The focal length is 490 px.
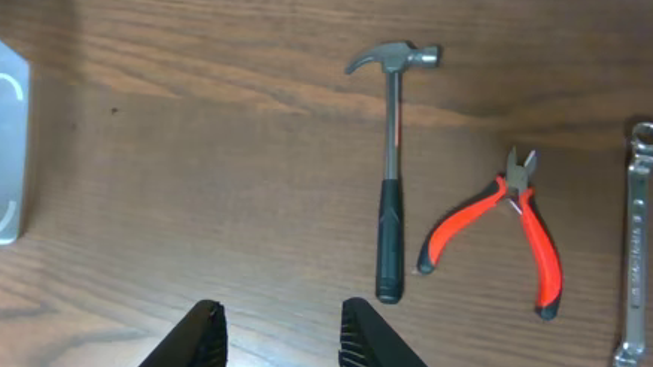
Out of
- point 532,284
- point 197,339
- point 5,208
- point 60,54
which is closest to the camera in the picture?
point 197,339

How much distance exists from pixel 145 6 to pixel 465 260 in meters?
0.328

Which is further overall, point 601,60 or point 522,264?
point 601,60

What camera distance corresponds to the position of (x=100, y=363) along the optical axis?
34.2 centimetres

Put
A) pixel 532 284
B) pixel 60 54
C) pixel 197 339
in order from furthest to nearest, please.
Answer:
pixel 60 54 → pixel 532 284 → pixel 197 339

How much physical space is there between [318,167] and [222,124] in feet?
0.272

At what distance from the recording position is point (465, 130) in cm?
35.2

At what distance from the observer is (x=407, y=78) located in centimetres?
36.4

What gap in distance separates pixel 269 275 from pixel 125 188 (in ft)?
0.437

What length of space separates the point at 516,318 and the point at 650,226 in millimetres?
103

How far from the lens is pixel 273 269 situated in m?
0.344

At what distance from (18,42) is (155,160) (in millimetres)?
185

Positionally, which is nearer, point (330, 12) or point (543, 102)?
point (543, 102)

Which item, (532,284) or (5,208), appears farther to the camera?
(5,208)

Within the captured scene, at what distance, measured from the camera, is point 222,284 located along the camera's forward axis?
0.345m

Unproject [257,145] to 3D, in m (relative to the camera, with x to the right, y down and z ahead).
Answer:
(-0.053, -0.029, 0.364)

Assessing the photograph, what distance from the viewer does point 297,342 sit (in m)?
0.333

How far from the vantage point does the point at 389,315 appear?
1.087 ft

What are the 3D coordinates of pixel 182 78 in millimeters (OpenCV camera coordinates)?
(-117, -86, 381)

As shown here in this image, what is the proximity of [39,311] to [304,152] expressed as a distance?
0.237 metres

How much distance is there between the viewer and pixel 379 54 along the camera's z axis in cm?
36.5

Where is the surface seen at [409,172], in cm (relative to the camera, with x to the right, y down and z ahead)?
(5.7, -0.8, 35.0)

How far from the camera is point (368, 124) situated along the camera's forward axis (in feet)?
1.179
